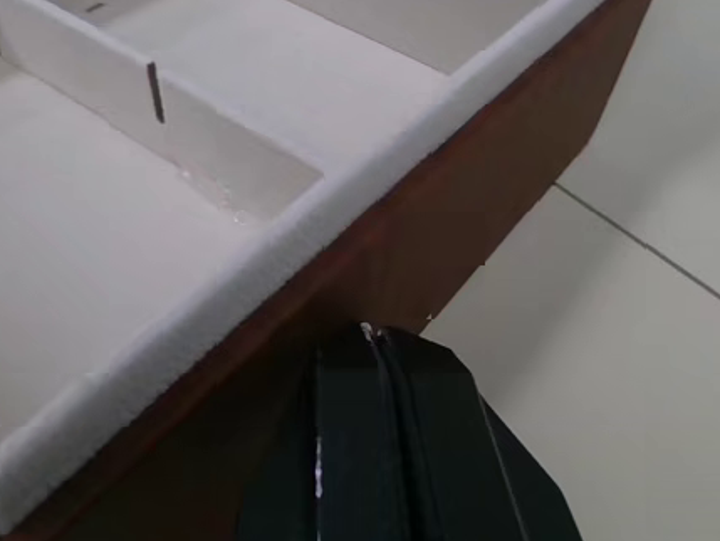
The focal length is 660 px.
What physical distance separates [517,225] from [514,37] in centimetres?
6.2

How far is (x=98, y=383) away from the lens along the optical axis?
0.063 metres

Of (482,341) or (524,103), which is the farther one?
(482,341)

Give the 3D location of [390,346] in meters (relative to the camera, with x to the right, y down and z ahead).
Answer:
(0.004, 0.009, 0.080)

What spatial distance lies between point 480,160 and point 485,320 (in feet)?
0.148

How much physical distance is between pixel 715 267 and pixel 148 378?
144 millimetres

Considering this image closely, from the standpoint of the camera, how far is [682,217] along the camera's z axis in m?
0.172

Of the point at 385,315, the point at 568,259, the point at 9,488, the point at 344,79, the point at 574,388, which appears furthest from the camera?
the point at 344,79

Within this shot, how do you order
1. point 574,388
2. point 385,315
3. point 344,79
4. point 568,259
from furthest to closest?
point 344,79 > point 568,259 > point 574,388 > point 385,315

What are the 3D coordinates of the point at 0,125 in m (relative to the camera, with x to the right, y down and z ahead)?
(-0.094, -0.038, 0.166)

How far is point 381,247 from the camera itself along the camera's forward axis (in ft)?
0.300

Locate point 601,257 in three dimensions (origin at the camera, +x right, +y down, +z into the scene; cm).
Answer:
(5.8, -0.3, 16.0)

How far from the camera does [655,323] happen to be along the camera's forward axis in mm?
150

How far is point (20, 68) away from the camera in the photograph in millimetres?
172

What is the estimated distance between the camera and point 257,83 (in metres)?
0.183

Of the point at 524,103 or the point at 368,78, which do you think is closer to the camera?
the point at 524,103

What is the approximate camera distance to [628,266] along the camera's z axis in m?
0.159

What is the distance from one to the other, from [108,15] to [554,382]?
0.532ft

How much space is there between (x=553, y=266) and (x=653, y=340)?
1.07 inches

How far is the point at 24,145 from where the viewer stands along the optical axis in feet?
0.535

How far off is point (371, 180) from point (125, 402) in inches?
1.68

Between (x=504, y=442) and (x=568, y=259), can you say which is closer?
(x=504, y=442)

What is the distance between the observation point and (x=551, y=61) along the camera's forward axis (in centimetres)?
12.2
